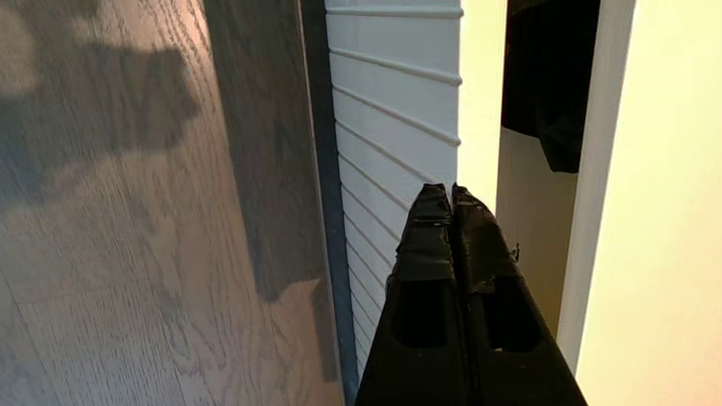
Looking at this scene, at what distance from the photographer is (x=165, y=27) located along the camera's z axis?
1.641 ft

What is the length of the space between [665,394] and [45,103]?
590 mm

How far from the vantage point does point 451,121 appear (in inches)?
7.00

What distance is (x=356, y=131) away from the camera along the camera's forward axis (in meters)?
0.287

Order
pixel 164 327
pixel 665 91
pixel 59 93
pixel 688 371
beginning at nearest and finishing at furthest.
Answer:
pixel 665 91
pixel 688 371
pixel 59 93
pixel 164 327

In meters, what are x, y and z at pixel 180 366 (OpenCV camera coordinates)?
(-0.236, 0.216, 0.632)

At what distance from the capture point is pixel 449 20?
166 mm

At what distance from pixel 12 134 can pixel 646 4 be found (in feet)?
1.786

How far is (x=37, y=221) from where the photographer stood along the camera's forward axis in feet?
1.706

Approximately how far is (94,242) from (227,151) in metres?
0.175

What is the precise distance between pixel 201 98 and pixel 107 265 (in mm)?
218

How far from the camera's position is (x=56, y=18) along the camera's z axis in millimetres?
470

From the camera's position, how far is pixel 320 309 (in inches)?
26.72

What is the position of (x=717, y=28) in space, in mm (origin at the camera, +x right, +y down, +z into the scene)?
(156, -77, 195)

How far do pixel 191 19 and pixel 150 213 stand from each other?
21.6 cm

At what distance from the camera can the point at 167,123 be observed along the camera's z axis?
0.530m

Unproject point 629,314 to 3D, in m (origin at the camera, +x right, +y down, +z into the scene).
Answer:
(0.148, 0.061, 0.244)

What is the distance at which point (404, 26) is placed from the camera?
0.204m

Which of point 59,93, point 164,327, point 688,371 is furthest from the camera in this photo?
point 164,327

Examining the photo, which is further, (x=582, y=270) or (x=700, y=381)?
(x=700, y=381)

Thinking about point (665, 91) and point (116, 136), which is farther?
point (116, 136)

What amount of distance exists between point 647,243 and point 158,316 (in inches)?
21.86
